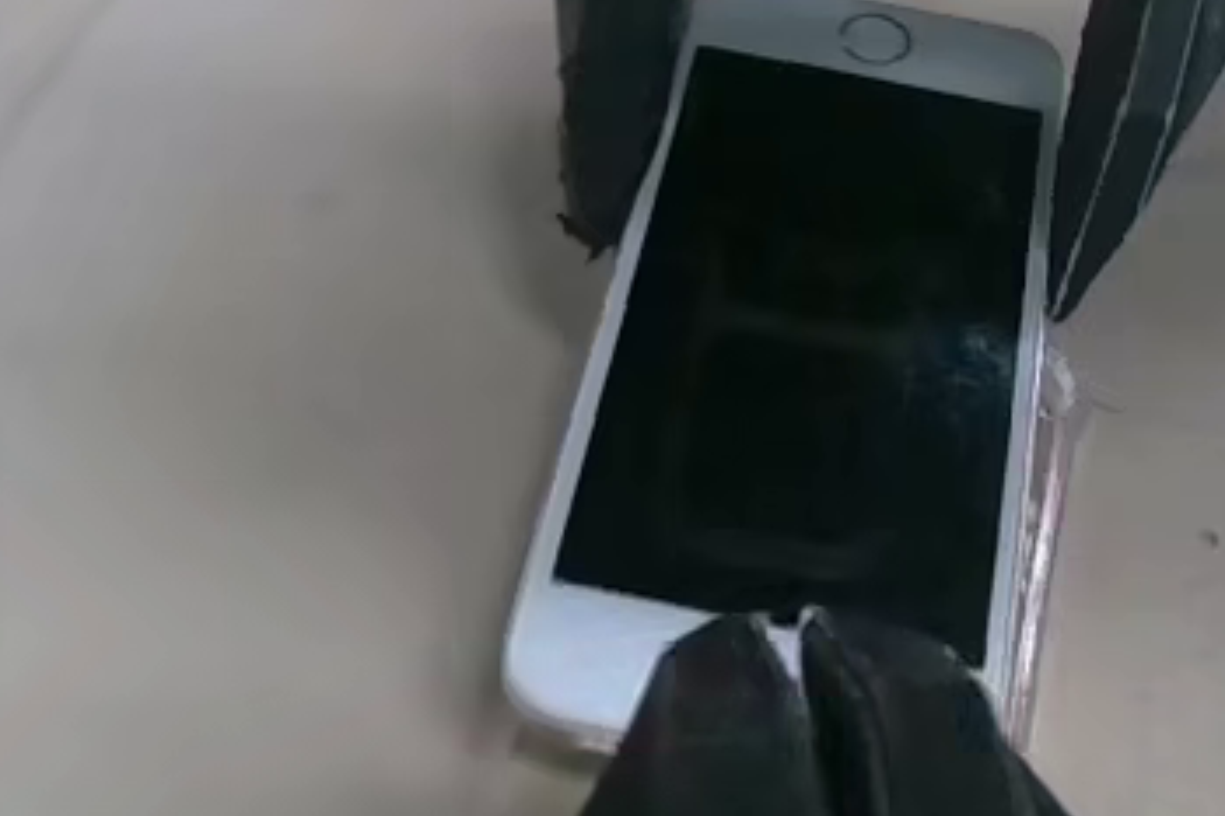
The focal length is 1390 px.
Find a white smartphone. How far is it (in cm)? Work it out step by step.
Location: (803, 411)
Endpoints: (588, 355), (1034, 395)
Size in the image = sqrt((1034 - 588)**2 + (395 - 355)**2) = 448 px
Real size ~ 5.3 cm
Distance from the camera = focal length * real size / size in the image = 1390 * 5.3 / 448 = 16.4 cm
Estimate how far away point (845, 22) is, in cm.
18.8
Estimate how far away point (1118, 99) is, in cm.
16.1
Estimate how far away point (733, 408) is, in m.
0.162
